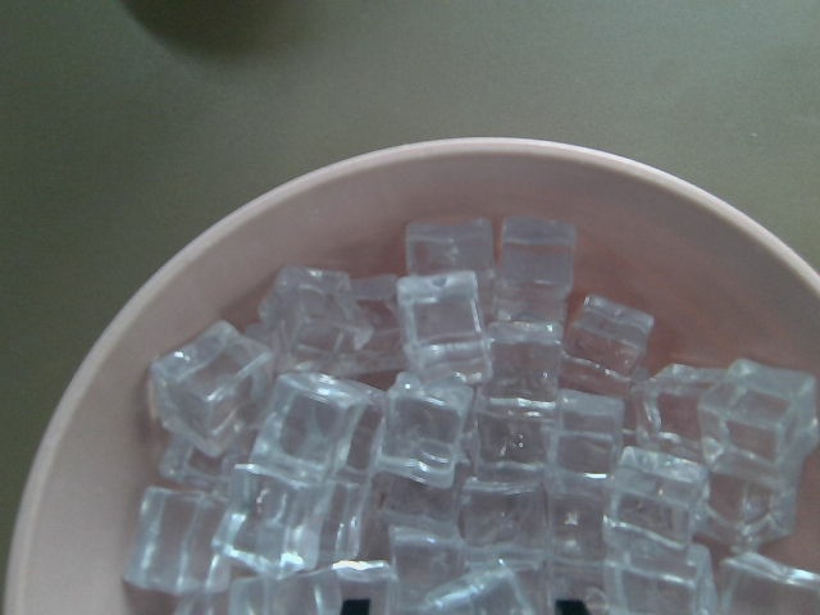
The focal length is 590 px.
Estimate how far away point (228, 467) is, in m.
0.156
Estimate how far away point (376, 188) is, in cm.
13.6
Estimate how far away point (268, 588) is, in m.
0.156
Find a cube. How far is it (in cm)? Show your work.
Location: (212, 383)
Edges: (164, 427), (261, 345)
Size in the image = √((261 - 164)² + (427 - 345)²) = 127 px
Real size ≈ 3.1 cm
Distance from the camera = focal length · real size / size in the image = 590 · 3.1 / 127 = 14.4 cm
